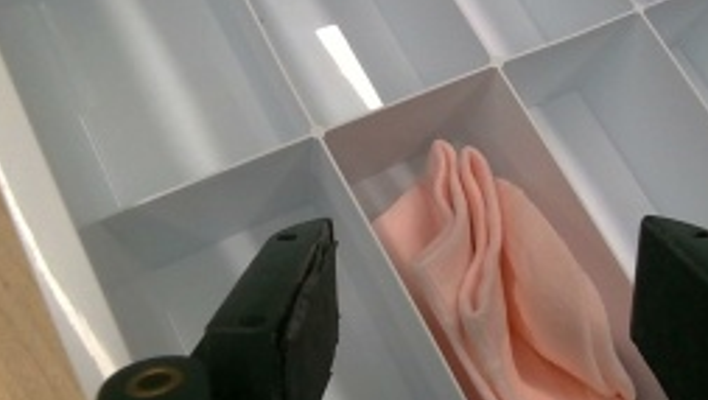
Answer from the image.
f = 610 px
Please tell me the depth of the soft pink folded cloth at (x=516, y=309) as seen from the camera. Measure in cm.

~16.2 cm

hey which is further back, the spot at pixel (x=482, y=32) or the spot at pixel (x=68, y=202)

The spot at pixel (x=482, y=32)

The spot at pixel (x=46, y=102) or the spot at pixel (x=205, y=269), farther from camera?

The spot at pixel (x=205, y=269)

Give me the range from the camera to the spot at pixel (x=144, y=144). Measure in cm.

~21.7 cm

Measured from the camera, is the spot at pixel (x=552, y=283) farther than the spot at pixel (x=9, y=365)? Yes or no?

No

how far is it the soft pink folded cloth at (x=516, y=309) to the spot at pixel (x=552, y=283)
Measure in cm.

~1.4 cm

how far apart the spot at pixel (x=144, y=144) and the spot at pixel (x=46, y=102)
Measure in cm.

~5.3 cm

